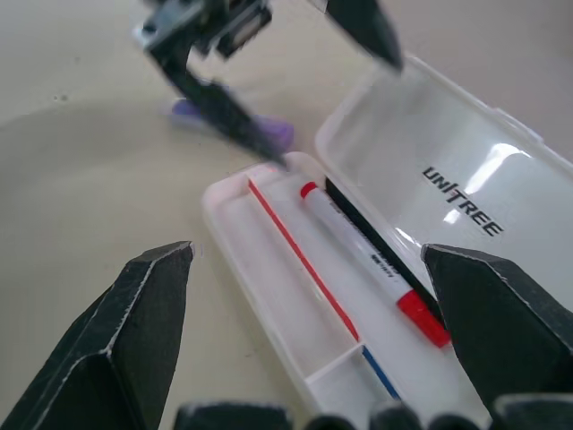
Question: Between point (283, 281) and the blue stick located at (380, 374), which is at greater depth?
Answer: point (283, 281)

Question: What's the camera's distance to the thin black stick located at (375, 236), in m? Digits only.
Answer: 0.223

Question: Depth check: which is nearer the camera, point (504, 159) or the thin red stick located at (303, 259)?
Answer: point (504, 159)

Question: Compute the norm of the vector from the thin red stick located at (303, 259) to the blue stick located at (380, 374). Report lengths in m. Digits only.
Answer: 0.078

